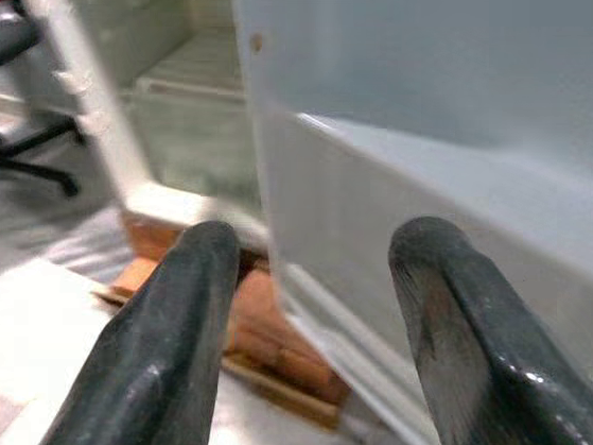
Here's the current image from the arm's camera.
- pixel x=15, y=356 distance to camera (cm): 88.2
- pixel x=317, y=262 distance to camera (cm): 45.9
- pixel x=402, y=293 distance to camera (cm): 9.8
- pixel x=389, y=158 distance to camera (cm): 29.6
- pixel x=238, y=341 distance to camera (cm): 79.0
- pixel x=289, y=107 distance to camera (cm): 35.1
